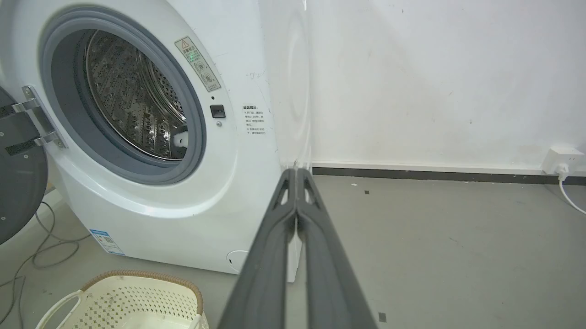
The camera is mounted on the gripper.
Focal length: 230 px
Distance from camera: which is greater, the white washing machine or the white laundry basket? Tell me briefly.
the white washing machine
